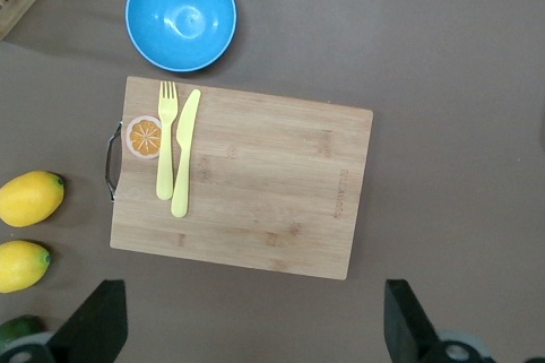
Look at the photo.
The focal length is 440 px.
What is the distance between the camera and the cutting board near (278, 163)?
A) 46.7 inches B) 23.3 inches
=> B) 23.3 inches
The cutting board near (278, 163), left or right of the fingertips, and how much?
=> 0.1 inches to the right.
